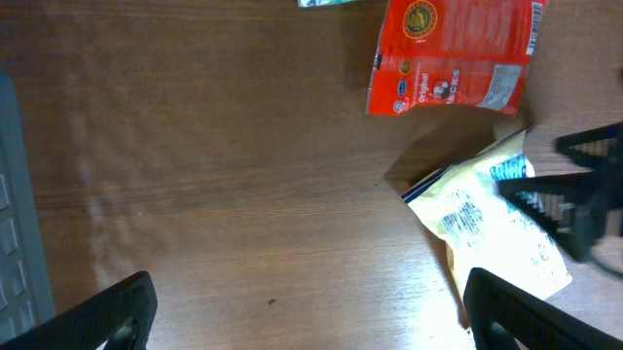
To be in line with the red pouch at (455, 50), the fingertips should slide 5 inches right.
In the pointing direction, the distance still to close between the jaws and the red pouch at (455, 50) is 8 inches.
